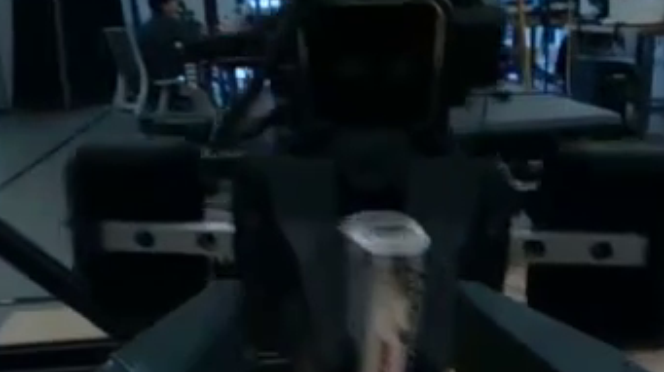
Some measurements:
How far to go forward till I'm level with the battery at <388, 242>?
About 6 millimetres
